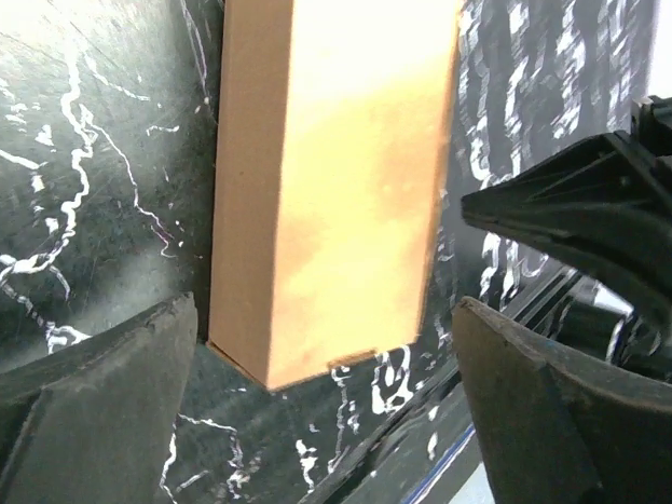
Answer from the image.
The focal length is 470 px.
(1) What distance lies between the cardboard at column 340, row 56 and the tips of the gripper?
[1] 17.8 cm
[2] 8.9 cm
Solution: [2] 8.9 cm
